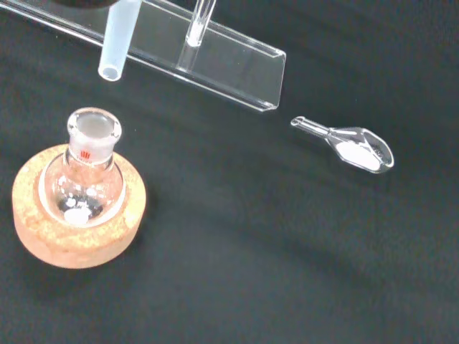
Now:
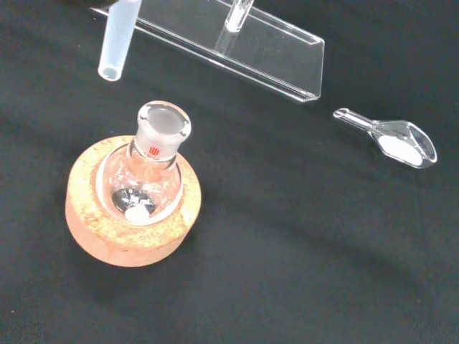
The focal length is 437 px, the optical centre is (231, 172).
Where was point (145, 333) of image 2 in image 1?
[86, 332]
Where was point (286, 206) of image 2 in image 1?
[239, 210]
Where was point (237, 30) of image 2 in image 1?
[198, 44]
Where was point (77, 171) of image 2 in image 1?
[22, 177]
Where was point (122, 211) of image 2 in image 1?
[63, 213]
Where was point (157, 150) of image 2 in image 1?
[88, 154]
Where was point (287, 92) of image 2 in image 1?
[246, 103]
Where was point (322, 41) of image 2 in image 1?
[284, 54]
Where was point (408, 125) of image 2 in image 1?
[363, 132]
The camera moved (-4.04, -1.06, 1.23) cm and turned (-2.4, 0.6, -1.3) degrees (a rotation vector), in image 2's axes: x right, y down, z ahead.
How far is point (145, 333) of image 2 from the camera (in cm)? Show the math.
Same point in image 1: (86, 332)
Lens distortion: small
With the camera's turn undone = (86, 332) rotated by (2.4, -0.6, 1.3) degrees = (80, 309)
Parallax in x = 80 - 145 = -65 px
Pixels from centre = 80 - 231 = -151 px
Depth = (focal length * move right - pixels from centre * move ahead) / parallax = (437 * (-4.04) - (-151) * 1.23) / (-65) = (-1765.48 - (-185.73)) / (-65) = -1579.75 / (-65) = 24.3 cm
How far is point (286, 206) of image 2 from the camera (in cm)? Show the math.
Same point in image 1: (239, 210)
Lens distortion: small
With the camera's turn undone = (239, 210) rotated by (2.4, -0.6, 1.3) degrees = (234, 192)
Parallax in x = 234 - 286 = -52 px
Pixels from centre = 234 - 231 = 3 px
Depth = (focal length * move right - pixels from centre * move ahead) / parallax = (437 * (-4.04) - 3 * 1.23) / (-52) = (-1765.48 - 3.69) / (-52) = -1769.17 / (-52) = 34.0 cm
